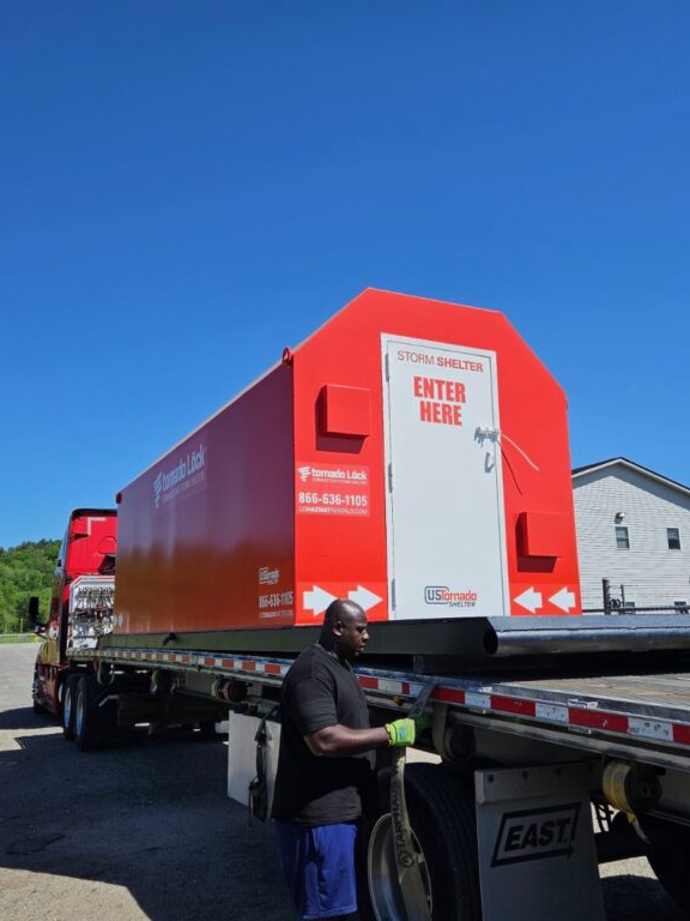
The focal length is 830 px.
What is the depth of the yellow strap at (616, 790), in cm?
285.2
